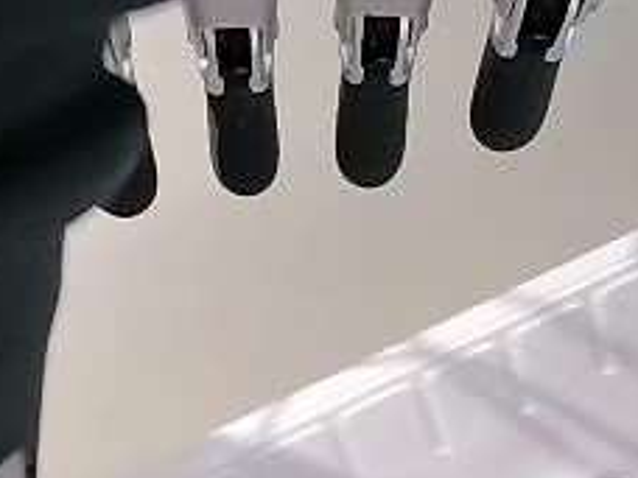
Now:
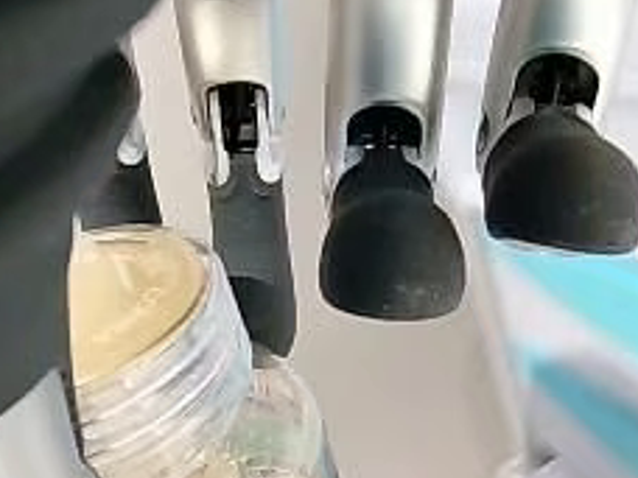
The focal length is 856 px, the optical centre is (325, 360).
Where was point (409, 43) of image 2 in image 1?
moved
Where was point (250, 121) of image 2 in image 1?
on the gripper
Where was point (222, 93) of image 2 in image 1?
on the gripper
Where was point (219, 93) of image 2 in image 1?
on the gripper
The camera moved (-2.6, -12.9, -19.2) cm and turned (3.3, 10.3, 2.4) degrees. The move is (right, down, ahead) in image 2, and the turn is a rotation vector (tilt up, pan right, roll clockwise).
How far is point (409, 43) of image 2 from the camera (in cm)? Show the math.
Same point in image 1: it moved, so can't triangulate
Depth by eye ≈ 11.9 cm
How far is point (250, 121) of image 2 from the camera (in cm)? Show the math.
Same point in image 1: it moves with the camera, so can't triangulate
Depth by eye ≈ 13.1 cm
